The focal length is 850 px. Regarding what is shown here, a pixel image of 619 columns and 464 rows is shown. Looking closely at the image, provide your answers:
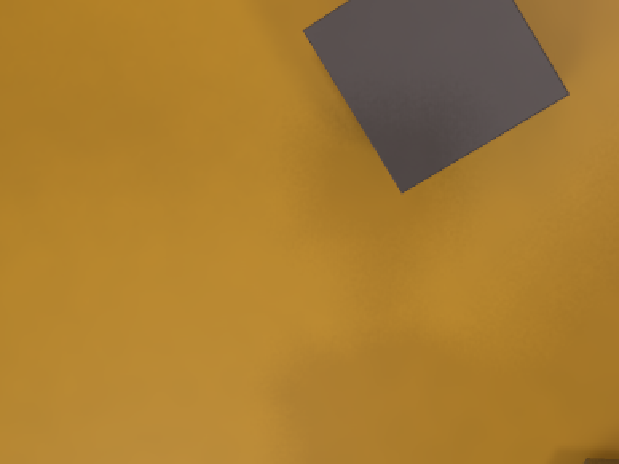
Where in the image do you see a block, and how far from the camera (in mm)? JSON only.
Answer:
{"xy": [436, 59], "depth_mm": 217}

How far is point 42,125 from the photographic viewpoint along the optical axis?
0.987 feet

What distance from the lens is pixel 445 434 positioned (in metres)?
0.290

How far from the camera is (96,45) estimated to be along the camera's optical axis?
291 mm

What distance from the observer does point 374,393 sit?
293mm

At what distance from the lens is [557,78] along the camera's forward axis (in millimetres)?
211

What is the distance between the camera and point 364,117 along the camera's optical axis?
0.735 feet

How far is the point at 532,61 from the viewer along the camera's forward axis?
21.2cm

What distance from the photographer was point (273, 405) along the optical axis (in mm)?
302

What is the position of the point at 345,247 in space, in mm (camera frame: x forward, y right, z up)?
(285, 12, -5)
